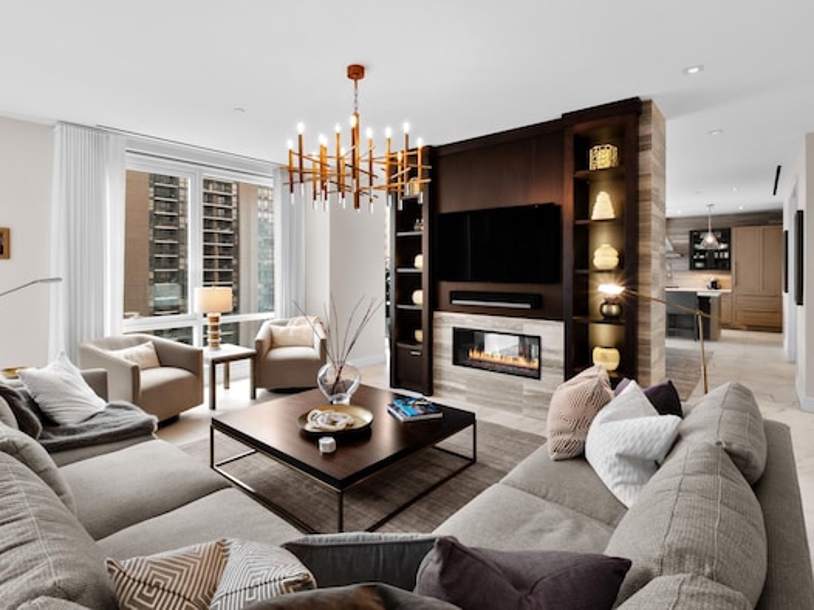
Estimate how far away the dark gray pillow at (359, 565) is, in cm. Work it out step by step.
Endpoints: (282, 545), (432, 548)
True span ≈ 30.7 cm
Span in the image = √((432 - 282)² + (548 - 545)²) = 150 px
Focal length ≈ 450 px
Depth = focal length × true span / span in the image = 450 × 30.7 / 150 = 92.1 cm
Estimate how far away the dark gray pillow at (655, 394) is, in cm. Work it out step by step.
Endpoints: (613, 390), (680, 399)
True span ≈ 30.7 cm
Span in the image = √((680 - 613)² + (399 - 390)²) = 68 px
Depth = focal length × true span / span in the image = 450 × 30.7 / 68 = 203.2 cm
